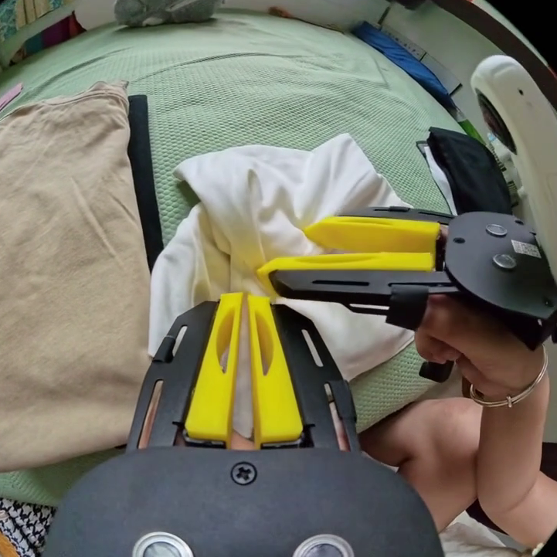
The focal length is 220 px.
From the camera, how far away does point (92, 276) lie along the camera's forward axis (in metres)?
0.131

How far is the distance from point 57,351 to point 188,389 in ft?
0.476

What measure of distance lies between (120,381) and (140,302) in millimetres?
63

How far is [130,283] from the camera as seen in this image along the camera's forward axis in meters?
0.142

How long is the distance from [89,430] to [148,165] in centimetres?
29.1

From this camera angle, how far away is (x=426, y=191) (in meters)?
0.416

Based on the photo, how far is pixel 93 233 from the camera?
13.7cm

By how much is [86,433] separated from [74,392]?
35 mm

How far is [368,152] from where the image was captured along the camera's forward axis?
38.7 centimetres

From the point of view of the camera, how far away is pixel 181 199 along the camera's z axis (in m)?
0.252

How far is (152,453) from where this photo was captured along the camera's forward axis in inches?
1.52

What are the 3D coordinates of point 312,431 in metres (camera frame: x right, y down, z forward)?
(0.013, 0.048, 0.058)

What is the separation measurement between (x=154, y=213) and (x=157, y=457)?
9.38 inches

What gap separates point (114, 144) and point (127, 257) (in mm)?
138

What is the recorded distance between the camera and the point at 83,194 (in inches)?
5.47

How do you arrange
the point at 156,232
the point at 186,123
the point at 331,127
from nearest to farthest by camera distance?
1. the point at 156,232
2. the point at 186,123
3. the point at 331,127

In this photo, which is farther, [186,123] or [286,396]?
[186,123]

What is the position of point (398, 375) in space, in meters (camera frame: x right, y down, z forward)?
(0.192, 0.141, 0.291)

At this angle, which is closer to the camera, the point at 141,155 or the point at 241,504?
the point at 241,504

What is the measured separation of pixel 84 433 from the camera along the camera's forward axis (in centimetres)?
9.4

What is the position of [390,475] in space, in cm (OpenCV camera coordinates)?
(3.5, 5.4, 4.2)

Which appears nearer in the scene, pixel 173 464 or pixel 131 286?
pixel 173 464

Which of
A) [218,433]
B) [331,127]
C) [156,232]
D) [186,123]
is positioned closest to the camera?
[218,433]
